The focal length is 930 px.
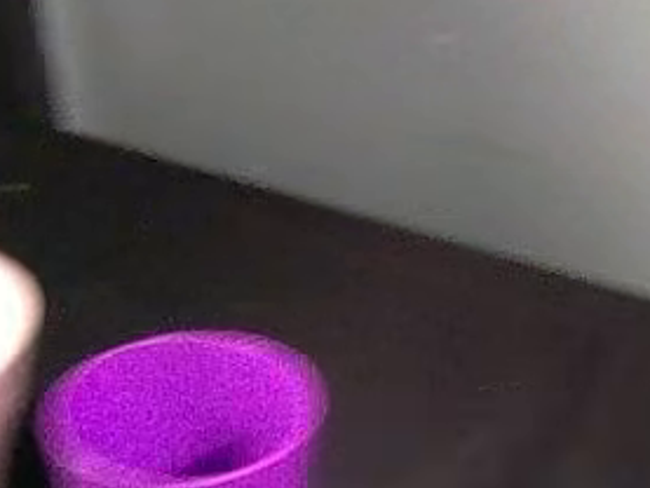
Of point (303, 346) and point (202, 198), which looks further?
point (202, 198)

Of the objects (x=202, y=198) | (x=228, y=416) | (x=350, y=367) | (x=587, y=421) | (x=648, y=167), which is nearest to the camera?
(x=228, y=416)

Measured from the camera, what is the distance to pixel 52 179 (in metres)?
0.578

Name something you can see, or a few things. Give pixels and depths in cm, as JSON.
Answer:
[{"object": "cup", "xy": [181, 449], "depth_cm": 27.9}]

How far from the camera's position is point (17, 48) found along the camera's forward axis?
952 mm

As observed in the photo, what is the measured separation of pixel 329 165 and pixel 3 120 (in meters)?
0.345

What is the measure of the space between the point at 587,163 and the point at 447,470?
0.480 m

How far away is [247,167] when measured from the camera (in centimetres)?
98.6

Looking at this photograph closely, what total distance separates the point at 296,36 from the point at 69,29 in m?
0.312

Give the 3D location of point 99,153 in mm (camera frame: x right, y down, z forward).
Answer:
(-149, -60, 621)

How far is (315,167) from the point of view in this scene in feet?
3.071

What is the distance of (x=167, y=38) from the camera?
0.979 metres

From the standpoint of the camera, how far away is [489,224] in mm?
851

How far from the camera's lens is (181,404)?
0.894ft

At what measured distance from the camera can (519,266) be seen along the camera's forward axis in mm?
490

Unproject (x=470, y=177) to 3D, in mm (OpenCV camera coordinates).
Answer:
(134, -62, 843)

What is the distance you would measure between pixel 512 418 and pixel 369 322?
0.090 m
